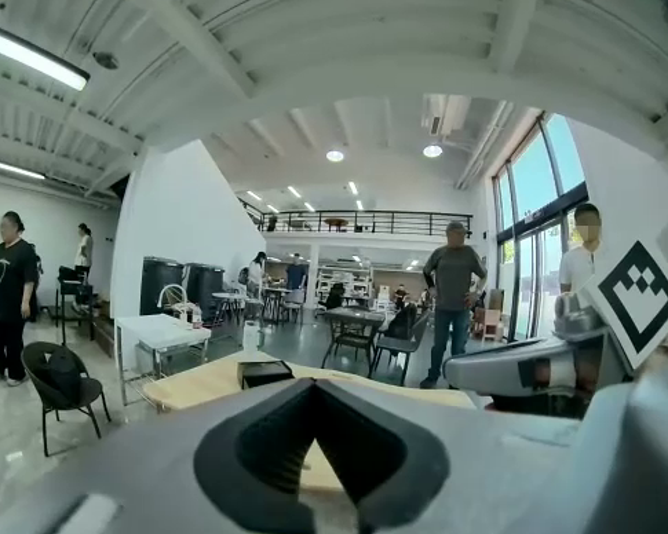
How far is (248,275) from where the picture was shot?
4.244m

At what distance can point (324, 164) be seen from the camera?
7.342 m

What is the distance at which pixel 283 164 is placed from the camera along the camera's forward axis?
25.058 ft

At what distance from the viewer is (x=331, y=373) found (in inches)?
43.31

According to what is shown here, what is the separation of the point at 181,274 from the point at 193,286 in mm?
439

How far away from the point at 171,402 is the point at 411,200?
7.536 meters

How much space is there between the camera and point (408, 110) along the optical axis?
4.790 metres

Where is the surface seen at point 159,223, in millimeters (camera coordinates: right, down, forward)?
(-2478, -658, 2370)

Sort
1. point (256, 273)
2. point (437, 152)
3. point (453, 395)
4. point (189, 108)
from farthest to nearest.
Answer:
point (437, 152)
point (256, 273)
point (189, 108)
point (453, 395)

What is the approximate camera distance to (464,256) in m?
2.002

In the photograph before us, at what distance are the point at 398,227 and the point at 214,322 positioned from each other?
6.011m

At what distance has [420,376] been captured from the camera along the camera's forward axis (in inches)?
86.82

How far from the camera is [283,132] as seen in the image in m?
6.505

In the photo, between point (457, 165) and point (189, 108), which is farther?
point (457, 165)

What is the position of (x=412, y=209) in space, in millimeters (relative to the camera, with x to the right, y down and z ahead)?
(2640, -1918, 6772)

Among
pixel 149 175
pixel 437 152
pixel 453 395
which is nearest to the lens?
pixel 453 395

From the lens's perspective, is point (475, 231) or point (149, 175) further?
point (475, 231)

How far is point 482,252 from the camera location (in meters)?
5.307

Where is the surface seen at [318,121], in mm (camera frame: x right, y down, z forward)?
(-393, -4617, 5891)

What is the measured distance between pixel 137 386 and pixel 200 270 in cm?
194.2

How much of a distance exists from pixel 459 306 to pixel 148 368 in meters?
3.308

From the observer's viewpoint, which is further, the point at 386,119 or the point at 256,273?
the point at 386,119

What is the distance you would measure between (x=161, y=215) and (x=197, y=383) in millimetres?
2834
